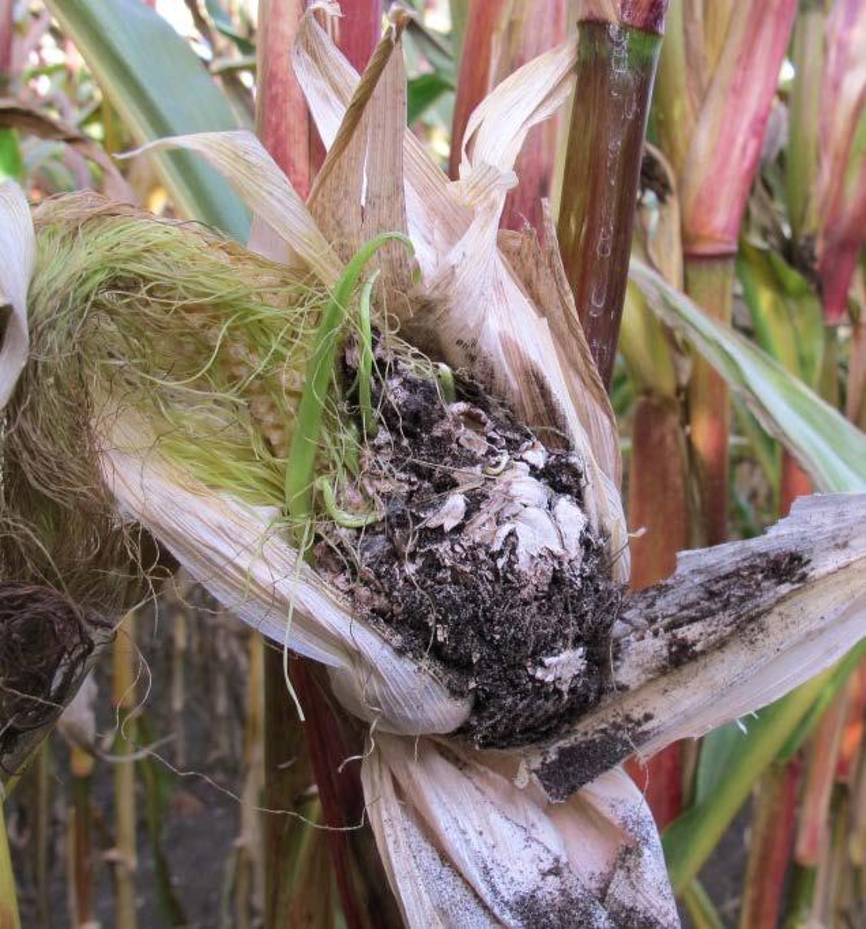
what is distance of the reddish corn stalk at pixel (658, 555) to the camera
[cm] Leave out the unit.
56.0
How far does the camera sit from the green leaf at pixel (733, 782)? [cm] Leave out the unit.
58.3
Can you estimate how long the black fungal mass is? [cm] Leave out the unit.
10.8
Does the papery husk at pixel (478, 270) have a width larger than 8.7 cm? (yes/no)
no
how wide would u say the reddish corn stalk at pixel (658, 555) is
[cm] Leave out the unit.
2.1
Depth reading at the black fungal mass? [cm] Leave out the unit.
36.7
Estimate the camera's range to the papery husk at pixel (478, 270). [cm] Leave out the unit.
37.9
